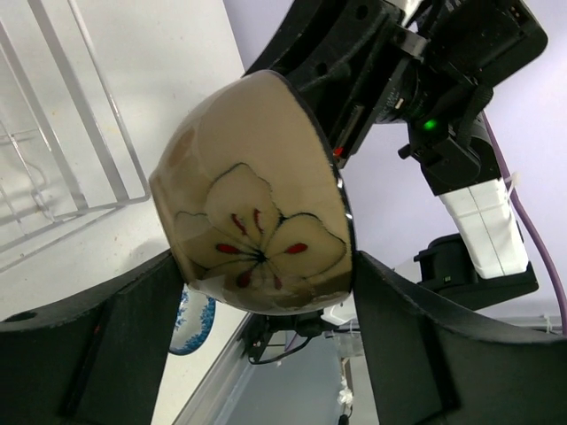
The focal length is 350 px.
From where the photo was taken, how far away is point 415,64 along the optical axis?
235 millimetres

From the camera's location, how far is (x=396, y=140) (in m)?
0.77

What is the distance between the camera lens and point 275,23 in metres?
0.76

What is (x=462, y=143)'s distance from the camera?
0.27 meters

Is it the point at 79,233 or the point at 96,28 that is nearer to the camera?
the point at 79,233

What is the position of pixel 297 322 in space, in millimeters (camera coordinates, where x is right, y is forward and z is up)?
(28, 645, -201)

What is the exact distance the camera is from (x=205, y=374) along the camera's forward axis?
1.708ft

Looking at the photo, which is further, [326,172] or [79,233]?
[79,233]

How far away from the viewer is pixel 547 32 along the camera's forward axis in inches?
23.26

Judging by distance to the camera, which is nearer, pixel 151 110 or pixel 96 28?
pixel 96 28

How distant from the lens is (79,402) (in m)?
0.07

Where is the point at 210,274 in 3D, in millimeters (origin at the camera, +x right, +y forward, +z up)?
(-26, 128, -22)

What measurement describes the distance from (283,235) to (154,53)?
1.701 ft

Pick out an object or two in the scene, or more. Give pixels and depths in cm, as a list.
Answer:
- blue-and-white patterned bowl (197, 321): 46.5 cm

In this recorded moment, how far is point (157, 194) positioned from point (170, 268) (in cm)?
2.9

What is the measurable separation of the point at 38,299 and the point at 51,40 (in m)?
0.28

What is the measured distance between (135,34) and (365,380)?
1.07m

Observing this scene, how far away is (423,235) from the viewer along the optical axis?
0.83 meters
